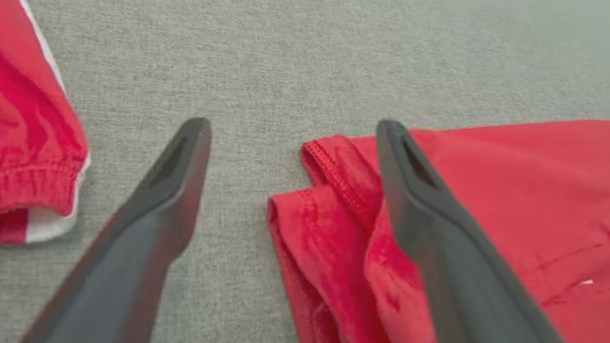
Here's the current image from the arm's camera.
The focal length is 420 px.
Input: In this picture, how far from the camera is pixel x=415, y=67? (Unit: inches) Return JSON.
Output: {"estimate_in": 10.4}
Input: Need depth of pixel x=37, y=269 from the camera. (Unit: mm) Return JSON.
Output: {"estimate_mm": 132}
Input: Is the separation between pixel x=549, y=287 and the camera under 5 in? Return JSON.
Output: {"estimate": false}
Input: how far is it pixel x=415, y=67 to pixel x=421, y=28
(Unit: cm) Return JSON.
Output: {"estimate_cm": 5.1}
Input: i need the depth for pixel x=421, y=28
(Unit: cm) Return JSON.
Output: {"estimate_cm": 29.5}
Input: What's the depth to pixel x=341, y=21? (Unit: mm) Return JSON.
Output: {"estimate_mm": 259}
